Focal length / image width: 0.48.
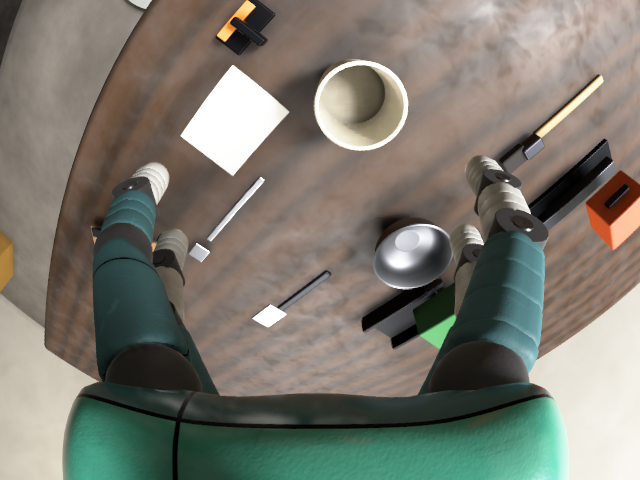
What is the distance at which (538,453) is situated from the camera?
0.024 m

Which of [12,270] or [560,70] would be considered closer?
[560,70]

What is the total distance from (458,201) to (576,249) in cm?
26.3

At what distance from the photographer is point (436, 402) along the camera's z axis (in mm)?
36

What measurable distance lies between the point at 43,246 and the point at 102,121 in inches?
74.13

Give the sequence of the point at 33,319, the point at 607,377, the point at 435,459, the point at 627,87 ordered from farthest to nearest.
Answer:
the point at 33,319 > the point at 607,377 > the point at 627,87 > the point at 435,459

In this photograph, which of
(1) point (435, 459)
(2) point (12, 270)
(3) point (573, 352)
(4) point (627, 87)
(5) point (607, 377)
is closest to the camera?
(1) point (435, 459)

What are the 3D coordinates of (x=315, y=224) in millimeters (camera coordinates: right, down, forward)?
(-5, -17, 343)

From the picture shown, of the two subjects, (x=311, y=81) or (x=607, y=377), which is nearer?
(x=311, y=81)

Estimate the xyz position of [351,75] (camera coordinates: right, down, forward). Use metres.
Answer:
(0.028, -0.144, 0.241)

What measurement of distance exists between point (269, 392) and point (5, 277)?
238.3 cm

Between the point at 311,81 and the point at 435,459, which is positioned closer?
the point at 435,459

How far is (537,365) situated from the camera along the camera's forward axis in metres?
1.460

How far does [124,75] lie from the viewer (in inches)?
9.11

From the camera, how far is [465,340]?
0.049 metres

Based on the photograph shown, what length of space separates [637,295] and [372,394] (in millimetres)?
1856

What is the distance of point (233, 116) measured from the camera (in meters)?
0.265

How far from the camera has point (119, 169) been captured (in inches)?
11.56

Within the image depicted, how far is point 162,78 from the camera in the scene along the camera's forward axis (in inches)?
9.40

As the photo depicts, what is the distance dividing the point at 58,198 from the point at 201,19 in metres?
1.598

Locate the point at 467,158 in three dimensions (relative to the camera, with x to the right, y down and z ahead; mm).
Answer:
(157, -87, 292)

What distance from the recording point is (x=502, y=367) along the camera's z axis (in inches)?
1.59

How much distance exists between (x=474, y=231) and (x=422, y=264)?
0.750 ft
